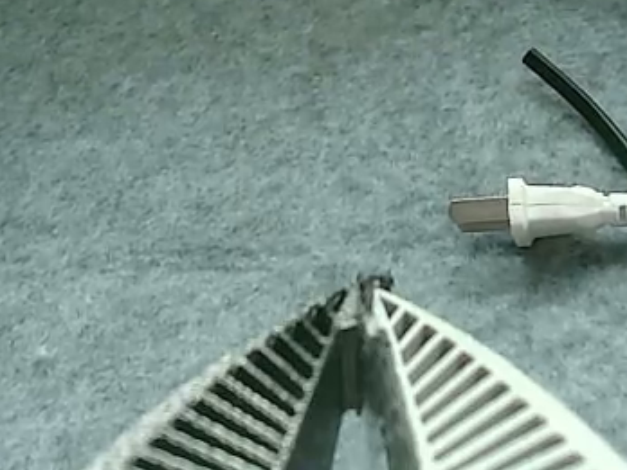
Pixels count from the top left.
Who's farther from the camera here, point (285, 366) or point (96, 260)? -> point (96, 260)
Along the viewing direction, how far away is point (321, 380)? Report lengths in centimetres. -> about 11.6 centimetres
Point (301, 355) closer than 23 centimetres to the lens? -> yes
